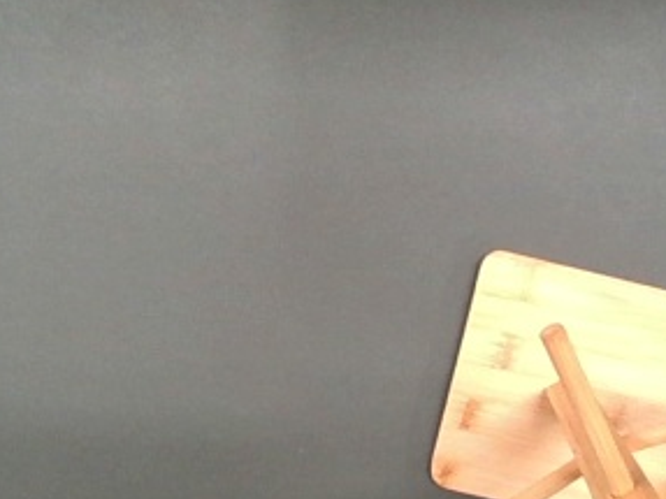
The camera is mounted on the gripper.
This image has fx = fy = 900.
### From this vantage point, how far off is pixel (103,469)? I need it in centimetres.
62.1 centimetres

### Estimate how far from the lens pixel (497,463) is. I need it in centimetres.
57.9 centimetres

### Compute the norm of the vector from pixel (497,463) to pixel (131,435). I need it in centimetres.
24.9 centimetres

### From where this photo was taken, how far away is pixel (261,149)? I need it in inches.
23.4 inches

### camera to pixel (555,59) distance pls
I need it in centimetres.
57.0 centimetres

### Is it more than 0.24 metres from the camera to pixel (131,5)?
yes

